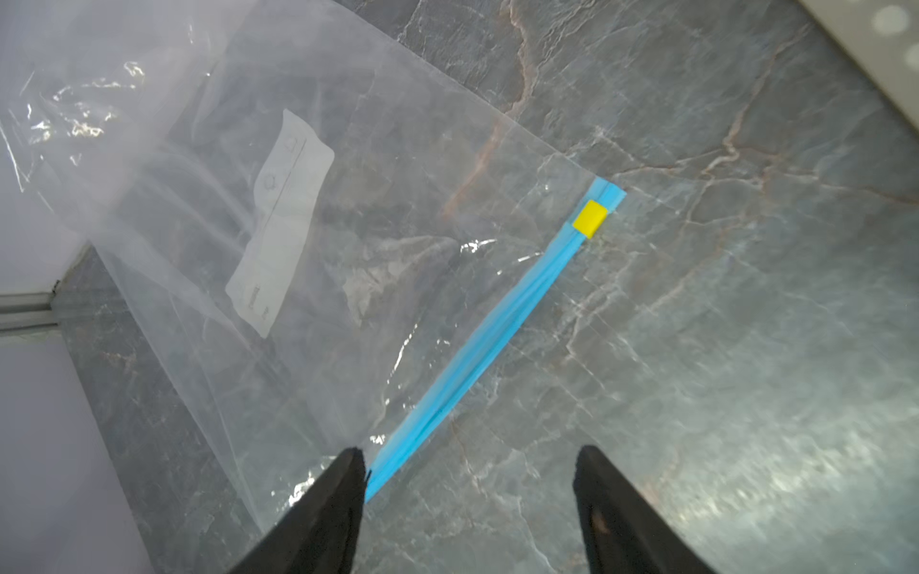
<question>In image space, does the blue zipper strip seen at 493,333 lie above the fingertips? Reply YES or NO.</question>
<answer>YES.</answer>
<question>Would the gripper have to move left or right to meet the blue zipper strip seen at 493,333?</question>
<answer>Right, I think.</answer>
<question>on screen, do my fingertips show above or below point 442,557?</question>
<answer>The fingertips appear above point 442,557 in the shot.</answer>
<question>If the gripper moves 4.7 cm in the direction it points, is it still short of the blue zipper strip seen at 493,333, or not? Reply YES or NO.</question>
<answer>YES</answer>
